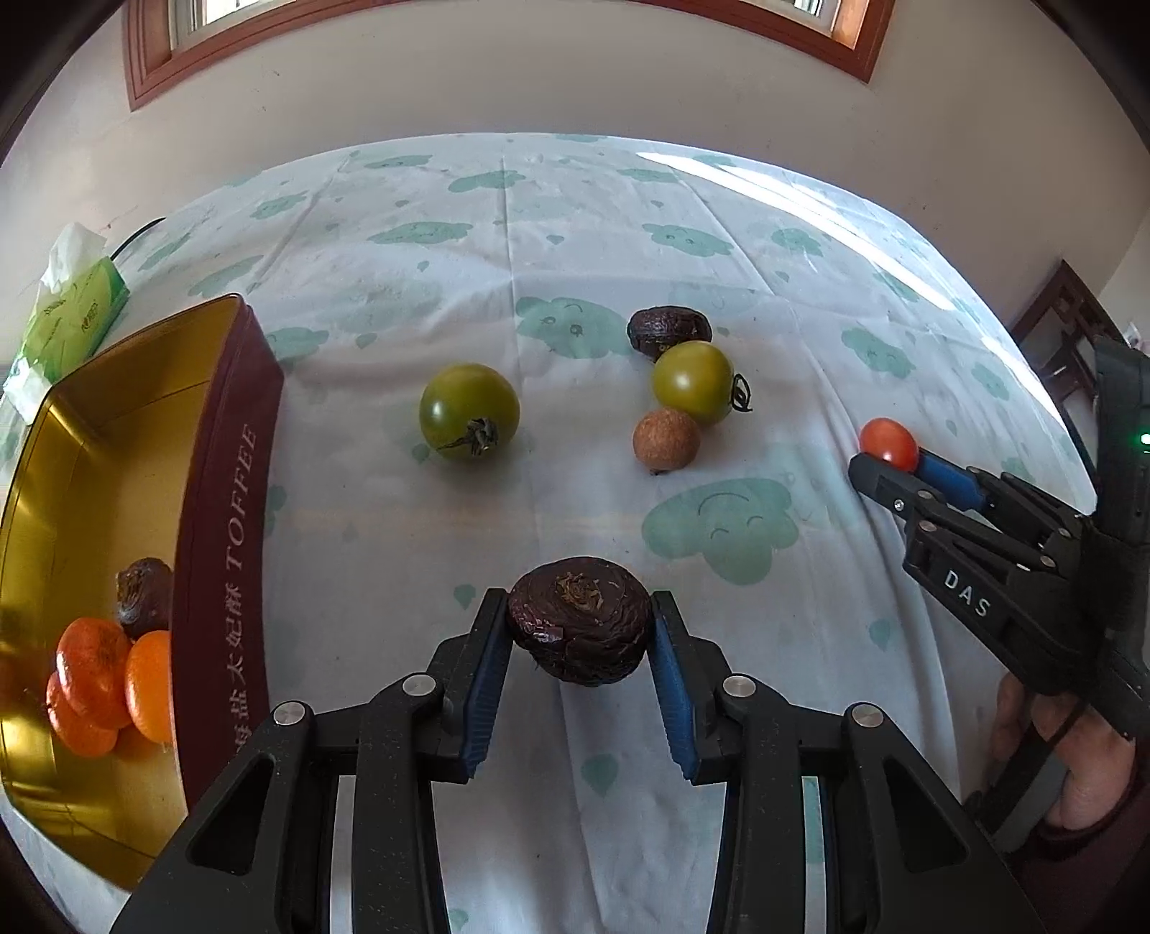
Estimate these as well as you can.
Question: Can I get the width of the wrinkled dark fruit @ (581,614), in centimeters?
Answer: Looks like 3.6 centimeters.

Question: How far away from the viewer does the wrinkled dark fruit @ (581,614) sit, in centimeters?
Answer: It's about 10.3 centimeters away.

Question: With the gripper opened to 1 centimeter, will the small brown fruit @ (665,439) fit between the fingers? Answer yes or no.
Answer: No.

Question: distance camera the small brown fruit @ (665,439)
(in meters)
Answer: The camera is 0.158 meters from the small brown fruit @ (665,439).

